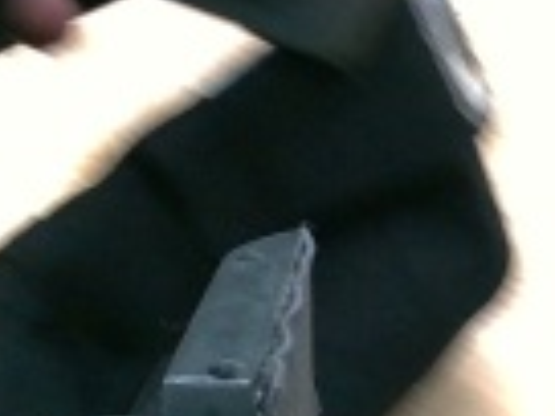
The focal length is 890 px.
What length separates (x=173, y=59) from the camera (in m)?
0.448

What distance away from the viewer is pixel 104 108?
16.77 inches

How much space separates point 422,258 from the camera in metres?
0.193

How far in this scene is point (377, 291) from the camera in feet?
0.637

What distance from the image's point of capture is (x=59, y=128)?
16.64 inches

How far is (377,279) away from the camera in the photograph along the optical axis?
0.194 metres

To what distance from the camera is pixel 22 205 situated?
37.9 cm

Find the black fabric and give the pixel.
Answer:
[348, 210]

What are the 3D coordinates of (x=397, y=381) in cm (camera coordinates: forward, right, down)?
(19.8, 2.8, 3.9)

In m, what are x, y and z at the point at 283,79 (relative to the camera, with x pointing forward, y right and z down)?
(0.188, 0.002, -0.027)

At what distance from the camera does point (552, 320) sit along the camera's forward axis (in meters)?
0.259
